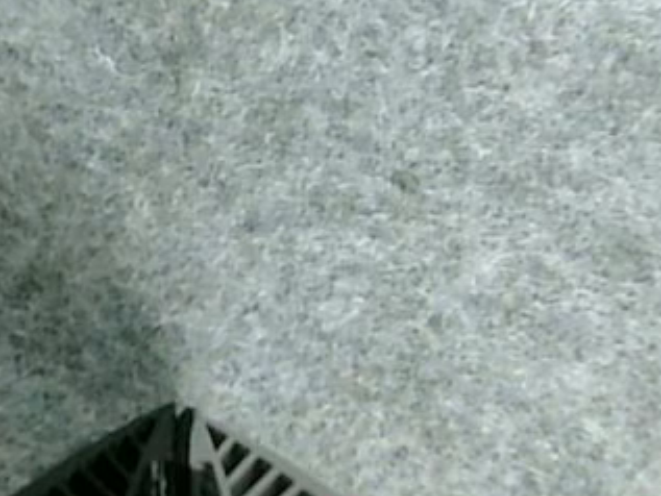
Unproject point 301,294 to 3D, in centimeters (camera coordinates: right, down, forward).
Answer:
(-0.4, 0.7, 13.3)

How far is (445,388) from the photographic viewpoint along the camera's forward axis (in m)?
0.139

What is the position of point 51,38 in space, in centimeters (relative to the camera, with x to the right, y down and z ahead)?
(-3.7, -2.8, 12.5)

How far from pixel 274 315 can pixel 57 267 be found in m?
0.031

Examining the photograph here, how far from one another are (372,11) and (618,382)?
0.213 feet

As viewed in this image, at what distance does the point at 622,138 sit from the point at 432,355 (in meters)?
0.043

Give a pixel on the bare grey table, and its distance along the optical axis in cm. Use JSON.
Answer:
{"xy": [453, 107], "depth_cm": 14.0}

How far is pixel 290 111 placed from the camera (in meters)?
0.134

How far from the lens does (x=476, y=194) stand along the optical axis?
0.462 ft

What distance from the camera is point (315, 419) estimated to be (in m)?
0.132

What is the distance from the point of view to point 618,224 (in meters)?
0.146

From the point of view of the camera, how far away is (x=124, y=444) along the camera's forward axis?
11.7 cm

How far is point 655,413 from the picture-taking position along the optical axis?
14.7 cm

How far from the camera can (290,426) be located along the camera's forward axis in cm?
13.1

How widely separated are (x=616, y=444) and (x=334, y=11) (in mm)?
75
